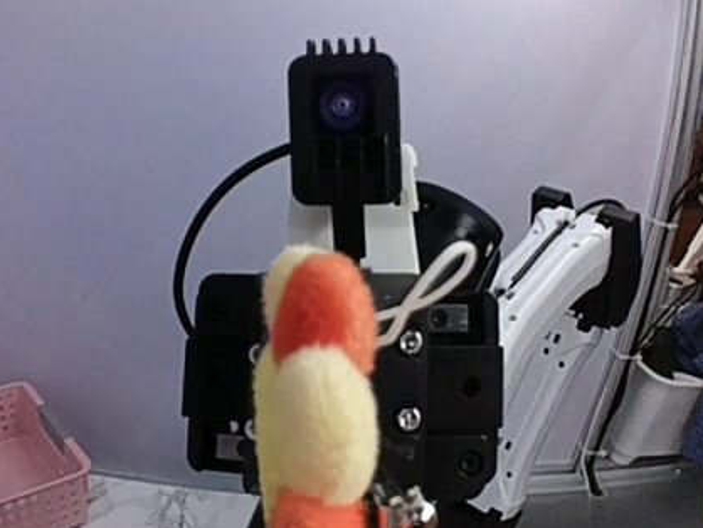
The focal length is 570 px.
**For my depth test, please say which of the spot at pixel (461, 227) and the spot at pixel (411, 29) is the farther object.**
the spot at pixel (411, 29)

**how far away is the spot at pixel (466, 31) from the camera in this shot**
0.571m

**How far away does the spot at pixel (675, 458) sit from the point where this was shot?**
0.797m

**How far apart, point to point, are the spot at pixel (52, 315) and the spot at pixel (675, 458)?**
0.940m

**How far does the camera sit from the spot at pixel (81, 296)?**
0.641m

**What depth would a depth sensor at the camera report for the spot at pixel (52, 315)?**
0.646m

